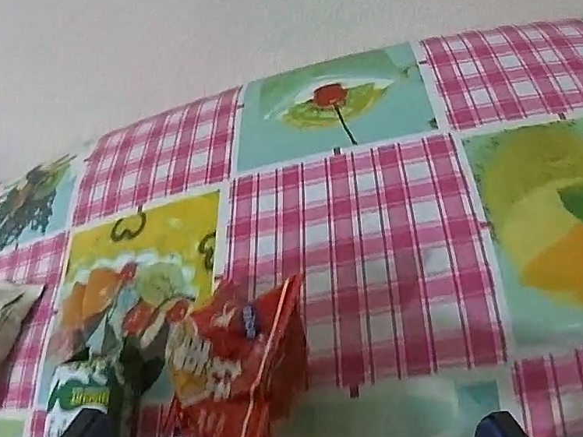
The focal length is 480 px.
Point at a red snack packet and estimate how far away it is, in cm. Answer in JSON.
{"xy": [240, 353], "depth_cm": 16.3}
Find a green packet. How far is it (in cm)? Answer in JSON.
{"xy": [101, 384], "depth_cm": 20.0}
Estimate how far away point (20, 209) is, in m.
0.340
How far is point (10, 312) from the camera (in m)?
0.271
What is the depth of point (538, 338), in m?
0.167
